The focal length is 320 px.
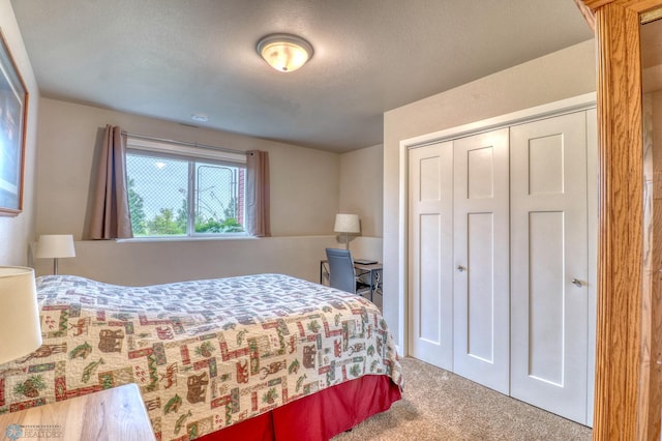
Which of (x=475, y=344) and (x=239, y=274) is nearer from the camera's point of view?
(x=475, y=344)

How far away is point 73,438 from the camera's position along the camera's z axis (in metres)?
0.81

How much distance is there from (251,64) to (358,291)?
272 centimetres

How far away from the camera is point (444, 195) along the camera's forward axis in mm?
2701

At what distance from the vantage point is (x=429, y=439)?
181cm

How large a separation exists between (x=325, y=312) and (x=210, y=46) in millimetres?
1750

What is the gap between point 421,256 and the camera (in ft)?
9.43

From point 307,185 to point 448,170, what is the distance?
243 centimetres

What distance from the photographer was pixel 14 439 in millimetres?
804

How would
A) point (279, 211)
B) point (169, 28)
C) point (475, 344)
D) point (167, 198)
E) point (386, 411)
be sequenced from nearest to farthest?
point (169, 28) → point (386, 411) → point (475, 344) → point (167, 198) → point (279, 211)

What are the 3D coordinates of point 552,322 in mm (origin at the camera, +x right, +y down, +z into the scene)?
(1463, 672, 2080)

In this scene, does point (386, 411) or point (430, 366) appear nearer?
point (386, 411)

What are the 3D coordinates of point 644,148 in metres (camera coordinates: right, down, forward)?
(0.75, -0.17, 0.75)

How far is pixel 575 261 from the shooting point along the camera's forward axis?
1989mm

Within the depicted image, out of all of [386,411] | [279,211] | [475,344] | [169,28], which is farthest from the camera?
[279,211]

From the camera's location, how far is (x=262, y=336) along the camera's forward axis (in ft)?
5.15

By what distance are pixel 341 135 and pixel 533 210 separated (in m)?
2.39

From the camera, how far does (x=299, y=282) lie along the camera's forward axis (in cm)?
262

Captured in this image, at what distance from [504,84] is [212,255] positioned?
10.8ft

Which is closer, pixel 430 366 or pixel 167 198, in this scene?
pixel 430 366

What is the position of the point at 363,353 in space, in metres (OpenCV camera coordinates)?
(0.20, 0.80, 1.89)

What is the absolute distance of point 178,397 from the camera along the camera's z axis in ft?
4.31

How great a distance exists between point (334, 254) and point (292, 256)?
88cm
